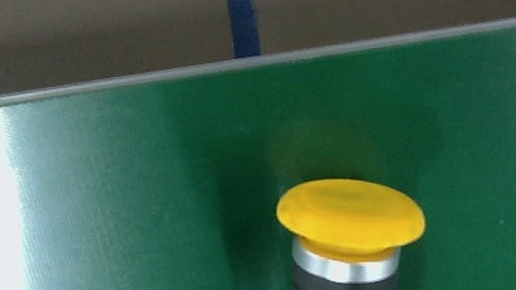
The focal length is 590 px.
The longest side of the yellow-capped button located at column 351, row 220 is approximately 40 mm.
